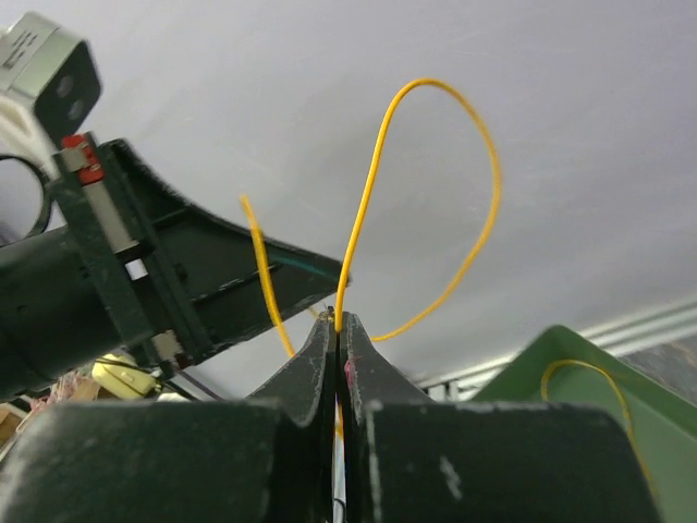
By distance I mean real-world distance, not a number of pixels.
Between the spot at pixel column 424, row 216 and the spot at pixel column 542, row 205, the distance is 11.3 centimeters.
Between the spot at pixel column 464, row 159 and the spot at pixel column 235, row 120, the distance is 21.4 centimeters.
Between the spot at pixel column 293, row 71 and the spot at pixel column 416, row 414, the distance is 37.2 centimeters.
